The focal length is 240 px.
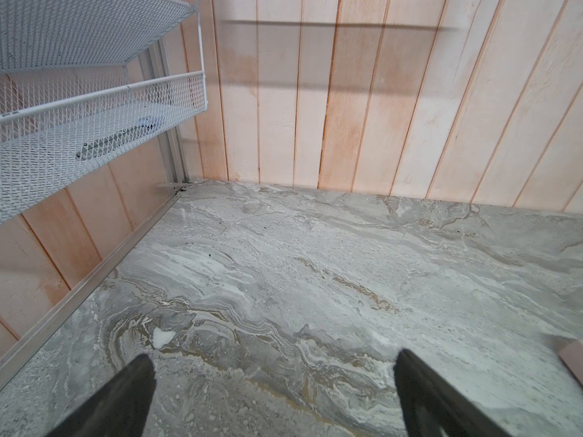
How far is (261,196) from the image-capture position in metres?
0.425

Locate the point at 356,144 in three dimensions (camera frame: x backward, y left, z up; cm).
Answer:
(-44.9, -11.3, 12.3)

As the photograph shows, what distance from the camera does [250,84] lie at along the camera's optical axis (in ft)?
1.380

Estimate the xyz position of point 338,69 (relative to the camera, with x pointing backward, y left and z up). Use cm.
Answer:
(-39.7, -7.2, 21.8)

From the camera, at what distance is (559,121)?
403 mm

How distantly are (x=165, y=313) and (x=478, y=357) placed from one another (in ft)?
0.956

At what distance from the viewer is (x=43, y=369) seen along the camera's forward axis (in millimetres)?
187

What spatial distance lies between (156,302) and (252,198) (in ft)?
0.728

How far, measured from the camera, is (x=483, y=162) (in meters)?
0.442

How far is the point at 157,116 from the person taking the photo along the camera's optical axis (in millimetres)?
267

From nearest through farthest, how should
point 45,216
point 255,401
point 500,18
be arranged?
point 255,401 → point 45,216 → point 500,18

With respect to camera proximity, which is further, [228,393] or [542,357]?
[542,357]

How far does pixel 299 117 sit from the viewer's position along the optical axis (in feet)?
1.438

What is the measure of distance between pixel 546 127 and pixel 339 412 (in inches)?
19.40

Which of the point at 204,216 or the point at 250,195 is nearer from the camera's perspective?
the point at 204,216

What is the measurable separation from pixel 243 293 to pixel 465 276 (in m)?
0.259

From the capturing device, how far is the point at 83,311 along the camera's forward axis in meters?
0.232
